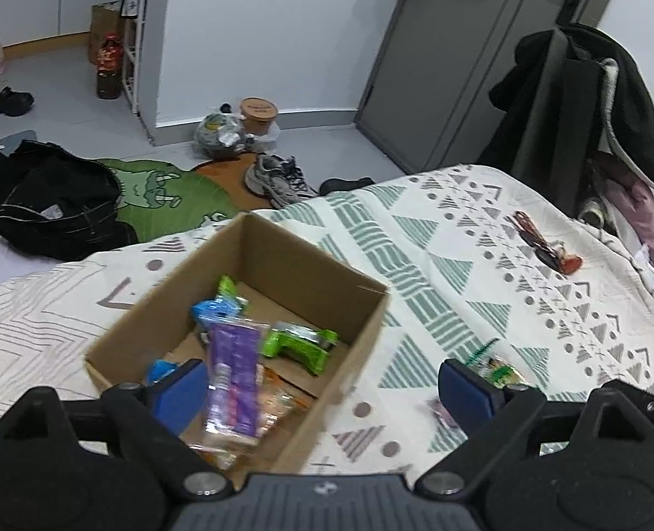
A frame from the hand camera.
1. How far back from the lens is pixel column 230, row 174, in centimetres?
Looks like 124.7 centimetres.
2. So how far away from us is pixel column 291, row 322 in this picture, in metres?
Its depth is about 0.395 metres.
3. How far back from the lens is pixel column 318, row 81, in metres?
About 1.480 metres.
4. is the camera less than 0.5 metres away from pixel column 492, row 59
no
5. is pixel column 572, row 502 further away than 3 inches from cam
no
